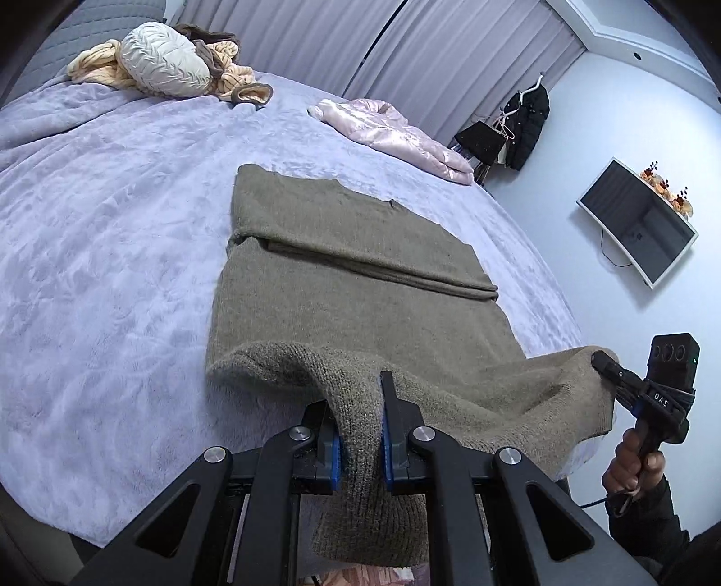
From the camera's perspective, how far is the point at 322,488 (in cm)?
6.5

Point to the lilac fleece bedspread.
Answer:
(103, 271)

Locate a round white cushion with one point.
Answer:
[166, 68]

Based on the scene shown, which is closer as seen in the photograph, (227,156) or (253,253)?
(253,253)

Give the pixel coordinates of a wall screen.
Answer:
(640,221)

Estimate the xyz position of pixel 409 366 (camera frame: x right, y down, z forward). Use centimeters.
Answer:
(4.4, 5.5, 25.8)

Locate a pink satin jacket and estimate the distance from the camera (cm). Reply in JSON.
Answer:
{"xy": [392, 131], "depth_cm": 76.6}

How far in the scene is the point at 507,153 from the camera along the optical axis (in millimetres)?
1665

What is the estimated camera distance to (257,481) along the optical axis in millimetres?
56

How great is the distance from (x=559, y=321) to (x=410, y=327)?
0.501 meters

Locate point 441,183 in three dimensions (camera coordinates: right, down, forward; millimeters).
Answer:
(258, -411, 823)

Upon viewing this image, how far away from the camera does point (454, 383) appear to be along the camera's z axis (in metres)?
0.267

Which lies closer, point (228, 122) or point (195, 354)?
point (195, 354)

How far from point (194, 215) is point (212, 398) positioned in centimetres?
20.8

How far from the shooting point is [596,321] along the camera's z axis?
108.9 centimetres

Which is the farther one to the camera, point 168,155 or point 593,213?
point 593,213

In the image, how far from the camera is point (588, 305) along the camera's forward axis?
115.0cm

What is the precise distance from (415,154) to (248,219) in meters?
0.717

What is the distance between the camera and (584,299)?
1.181m

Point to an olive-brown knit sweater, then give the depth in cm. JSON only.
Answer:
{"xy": [351, 280], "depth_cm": 30.5}

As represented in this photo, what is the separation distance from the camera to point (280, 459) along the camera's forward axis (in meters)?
0.065
